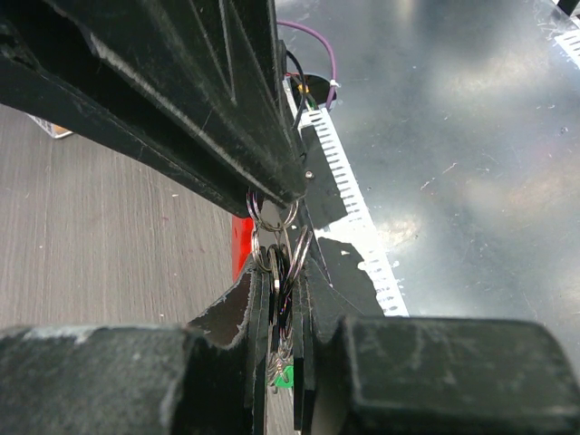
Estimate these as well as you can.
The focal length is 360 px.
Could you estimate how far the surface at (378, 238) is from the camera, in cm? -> 41 cm
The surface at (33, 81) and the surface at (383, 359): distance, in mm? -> 91 mm
